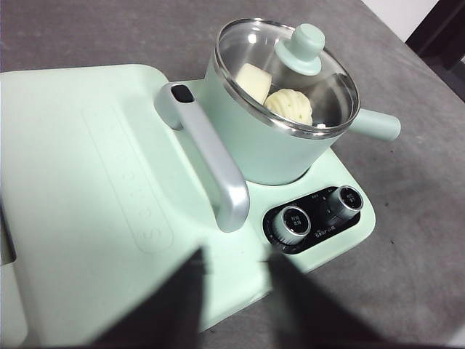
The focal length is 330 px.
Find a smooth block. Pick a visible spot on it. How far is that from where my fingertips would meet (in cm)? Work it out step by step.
Where the fingertips would meet: at (240, 254), depth ≈ 12.3 cm
Smooth block: at (253, 81), depth ≈ 33.7 cm
Forward = object depth − fingertip depth = 33.7 − 12.3 = 21.4 cm
Right of the fingertips ≈ 1.5 cm
Down from the fingertips ≈ -12.5 cm
Distance = √(forward² + right² + down²) = √(21.4² + 1.5² + (-12.5)²) = 24.8 cm
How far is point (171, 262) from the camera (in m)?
0.24
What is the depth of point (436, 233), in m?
0.49
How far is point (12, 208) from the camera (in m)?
0.22
